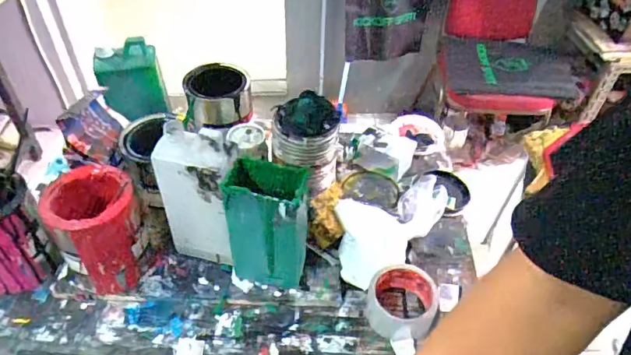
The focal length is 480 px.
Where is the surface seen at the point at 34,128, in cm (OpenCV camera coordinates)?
(-125.3, -21.7, 214.1)

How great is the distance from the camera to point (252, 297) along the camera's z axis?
672 mm

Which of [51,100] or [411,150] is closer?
[411,150]

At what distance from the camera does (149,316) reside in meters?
0.659

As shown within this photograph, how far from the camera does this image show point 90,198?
0.596 meters

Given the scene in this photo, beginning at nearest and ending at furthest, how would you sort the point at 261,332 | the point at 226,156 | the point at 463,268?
the point at 226,156 → the point at 261,332 → the point at 463,268

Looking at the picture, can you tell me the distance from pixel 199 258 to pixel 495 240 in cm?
129.3

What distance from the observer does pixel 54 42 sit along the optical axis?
198.9cm

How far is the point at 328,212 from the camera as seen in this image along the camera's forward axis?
0.708m

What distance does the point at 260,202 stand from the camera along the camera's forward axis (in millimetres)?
578

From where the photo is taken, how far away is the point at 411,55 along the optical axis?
7.277 ft

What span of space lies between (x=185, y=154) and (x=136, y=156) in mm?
126

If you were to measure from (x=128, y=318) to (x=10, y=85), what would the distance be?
5.622 ft

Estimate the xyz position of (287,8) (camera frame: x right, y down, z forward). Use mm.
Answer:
(-128, -785, 2224)

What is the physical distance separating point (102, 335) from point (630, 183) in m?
0.620

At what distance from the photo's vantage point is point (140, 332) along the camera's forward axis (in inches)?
25.34

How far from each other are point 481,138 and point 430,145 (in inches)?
48.67

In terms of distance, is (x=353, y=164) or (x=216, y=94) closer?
(x=216, y=94)

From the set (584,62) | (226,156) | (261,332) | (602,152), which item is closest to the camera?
(602,152)

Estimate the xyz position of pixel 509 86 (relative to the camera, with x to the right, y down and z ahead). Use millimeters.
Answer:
(697, -325, 1721)

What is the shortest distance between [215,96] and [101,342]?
0.391 m

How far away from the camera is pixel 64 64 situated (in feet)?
6.605

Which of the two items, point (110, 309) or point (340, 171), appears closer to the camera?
point (110, 309)
